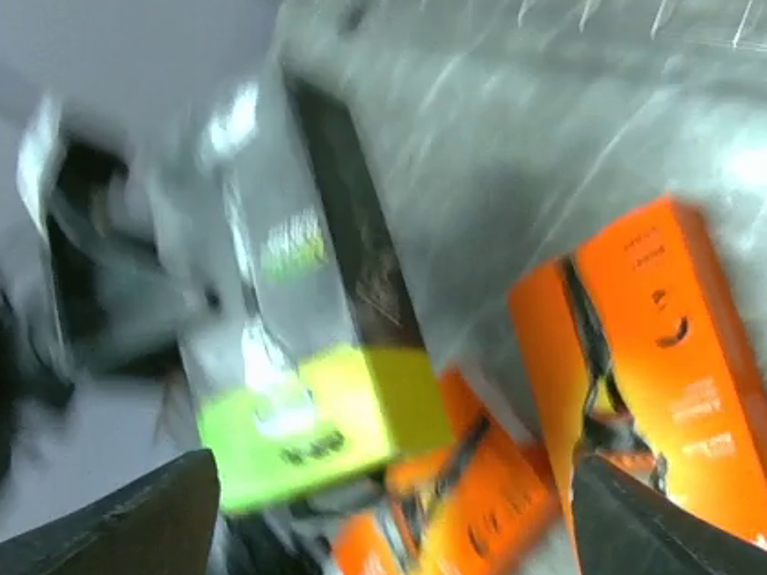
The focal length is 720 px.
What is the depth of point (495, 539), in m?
0.382
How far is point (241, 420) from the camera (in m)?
0.314
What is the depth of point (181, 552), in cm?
13.2
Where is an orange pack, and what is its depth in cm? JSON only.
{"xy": [643, 373], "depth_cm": 31.5}
